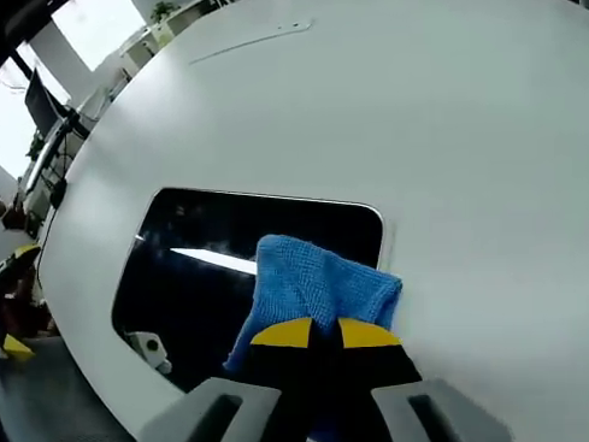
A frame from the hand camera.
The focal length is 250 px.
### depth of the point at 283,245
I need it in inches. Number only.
5.1

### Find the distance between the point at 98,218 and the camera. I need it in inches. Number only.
11.8

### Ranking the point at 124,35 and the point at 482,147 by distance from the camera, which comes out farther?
point at 124,35

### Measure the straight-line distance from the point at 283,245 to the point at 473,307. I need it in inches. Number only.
4.4

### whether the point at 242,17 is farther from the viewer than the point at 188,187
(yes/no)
yes

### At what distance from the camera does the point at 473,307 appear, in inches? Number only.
4.3

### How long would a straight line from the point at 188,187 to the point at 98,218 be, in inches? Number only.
8.1

